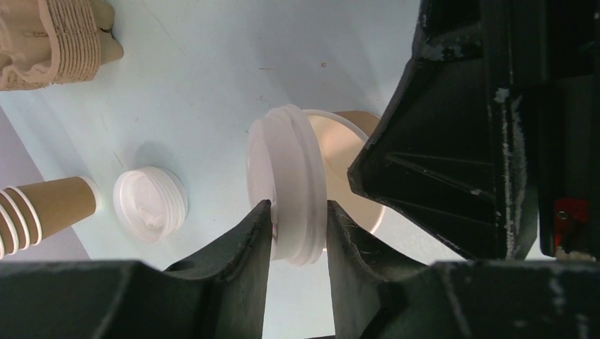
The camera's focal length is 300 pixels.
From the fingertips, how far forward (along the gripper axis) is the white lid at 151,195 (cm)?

~12.9 cm

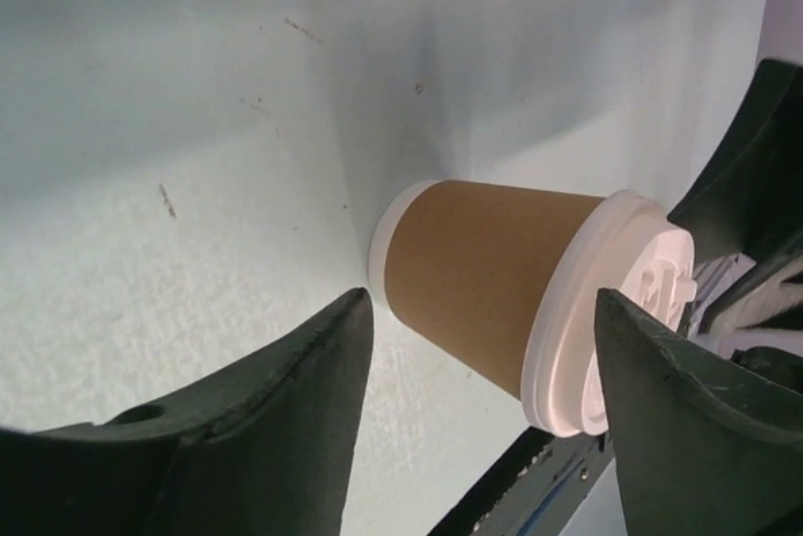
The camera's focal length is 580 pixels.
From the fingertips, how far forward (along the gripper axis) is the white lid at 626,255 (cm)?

~2.8 cm

